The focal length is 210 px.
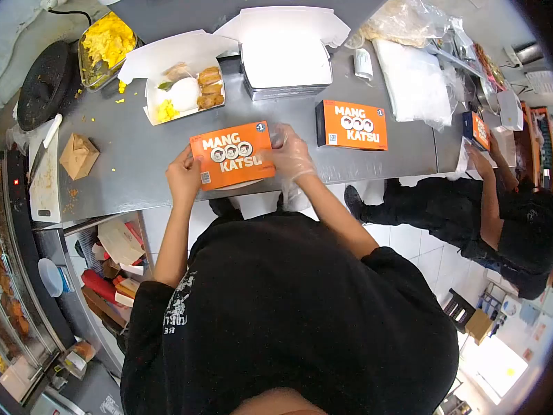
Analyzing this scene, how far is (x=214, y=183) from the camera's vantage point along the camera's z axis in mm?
450

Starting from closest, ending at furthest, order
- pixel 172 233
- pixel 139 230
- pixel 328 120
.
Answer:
pixel 172 233 < pixel 328 120 < pixel 139 230

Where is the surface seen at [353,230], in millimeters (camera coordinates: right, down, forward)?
(139, 41, 366)

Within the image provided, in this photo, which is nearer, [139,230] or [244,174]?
[244,174]

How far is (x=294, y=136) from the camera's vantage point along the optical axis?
405 millimetres

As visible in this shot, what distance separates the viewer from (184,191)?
1.220 ft

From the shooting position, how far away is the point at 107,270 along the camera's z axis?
1.10 metres

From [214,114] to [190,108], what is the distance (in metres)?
0.06

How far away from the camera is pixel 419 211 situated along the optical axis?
88.1 cm

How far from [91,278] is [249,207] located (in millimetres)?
1287

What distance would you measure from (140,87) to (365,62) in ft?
2.05

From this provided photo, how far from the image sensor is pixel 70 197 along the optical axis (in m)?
0.43

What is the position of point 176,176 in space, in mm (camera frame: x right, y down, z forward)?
(-190, -60, 372)

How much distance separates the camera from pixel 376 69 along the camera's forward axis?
1.612ft

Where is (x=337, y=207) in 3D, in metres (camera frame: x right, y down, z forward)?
(0.115, 0.000, 0.387)

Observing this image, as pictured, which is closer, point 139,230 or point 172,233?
point 172,233

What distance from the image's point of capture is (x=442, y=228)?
29.31 inches

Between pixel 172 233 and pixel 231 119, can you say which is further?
pixel 231 119

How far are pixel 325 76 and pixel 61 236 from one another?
96.1 cm

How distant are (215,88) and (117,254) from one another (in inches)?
39.73

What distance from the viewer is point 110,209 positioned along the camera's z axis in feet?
1.54

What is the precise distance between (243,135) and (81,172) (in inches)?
18.19

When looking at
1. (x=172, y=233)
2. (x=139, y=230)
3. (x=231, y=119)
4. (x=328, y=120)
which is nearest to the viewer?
(x=172, y=233)
